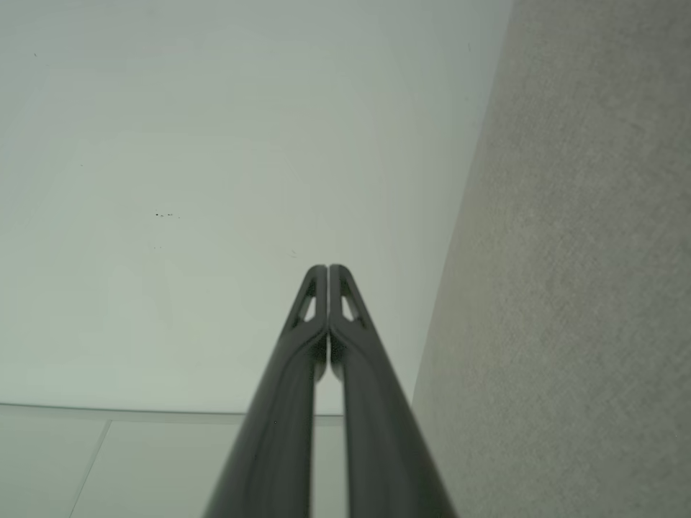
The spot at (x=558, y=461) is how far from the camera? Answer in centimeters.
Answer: approximately 21.9 cm
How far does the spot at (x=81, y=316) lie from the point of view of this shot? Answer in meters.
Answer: approximately 0.785 m
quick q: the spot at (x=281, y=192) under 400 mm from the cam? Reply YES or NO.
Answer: NO
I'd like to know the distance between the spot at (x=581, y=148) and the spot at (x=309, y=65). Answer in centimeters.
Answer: approximately 43.1 cm
